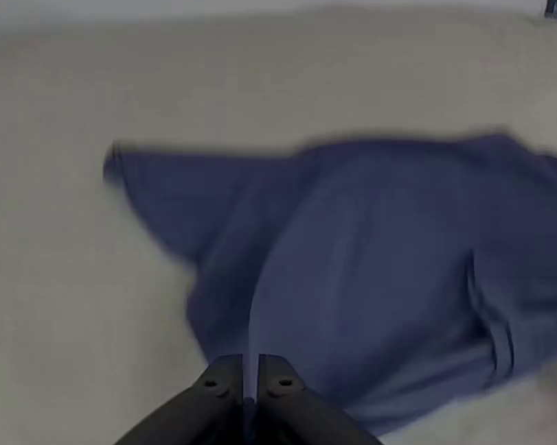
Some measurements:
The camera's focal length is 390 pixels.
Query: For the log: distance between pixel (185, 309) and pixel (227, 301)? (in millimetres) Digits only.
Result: 33
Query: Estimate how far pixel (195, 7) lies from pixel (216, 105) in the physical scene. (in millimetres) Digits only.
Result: 482
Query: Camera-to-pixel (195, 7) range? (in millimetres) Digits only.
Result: 782
